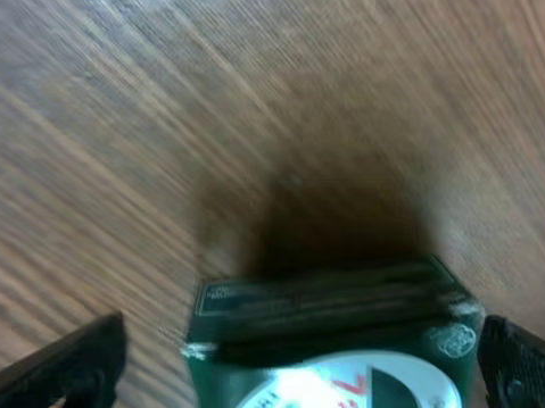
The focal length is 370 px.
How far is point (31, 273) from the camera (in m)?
0.090
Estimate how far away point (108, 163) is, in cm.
8.4
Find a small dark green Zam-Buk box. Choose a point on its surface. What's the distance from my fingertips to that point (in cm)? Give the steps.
Where the fingertips would meet: at (300, 334), depth ≈ 9.5 cm
Small dark green Zam-Buk box: at (349, 339), depth ≈ 7.5 cm
Forward = object depth - fingertip depth = 7.5 - 9.5 = -2.0 cm
Right of the fingertips ≈ 1.0 cm
Down from the fingertips ≈ -0.6 cm
Total distance = √(forward² + right² + down²) = √((-2.0)² + 1.0² + (-0.6)²) = 2.3 cm
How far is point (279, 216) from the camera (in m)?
0.093
